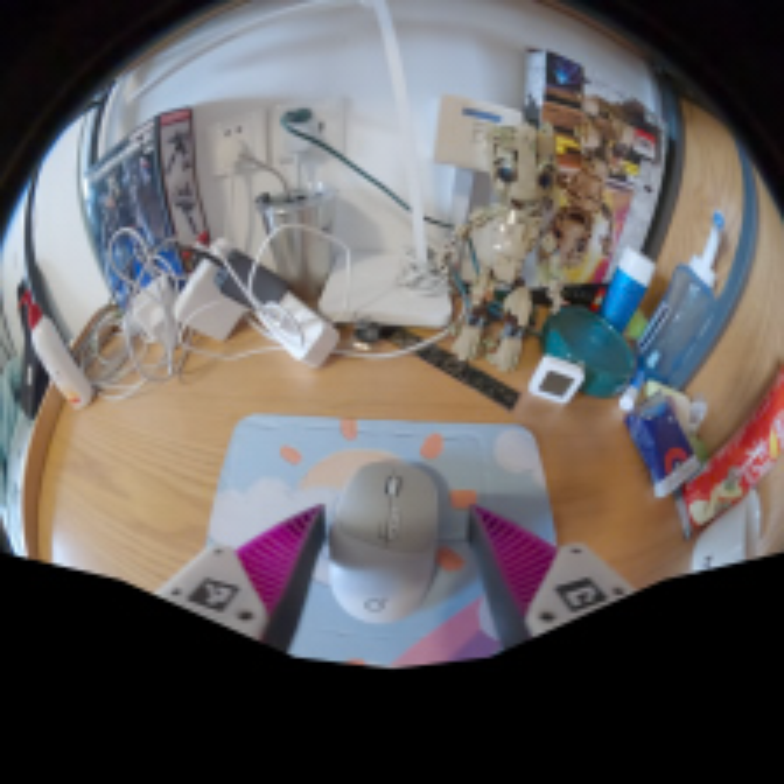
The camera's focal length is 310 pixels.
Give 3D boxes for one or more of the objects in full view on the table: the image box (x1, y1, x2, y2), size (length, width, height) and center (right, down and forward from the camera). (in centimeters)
white power strip: [280, 294, 340, 368], [7.3, 4.1, 5.0], [-9.0, -5.1, 28.9] cm

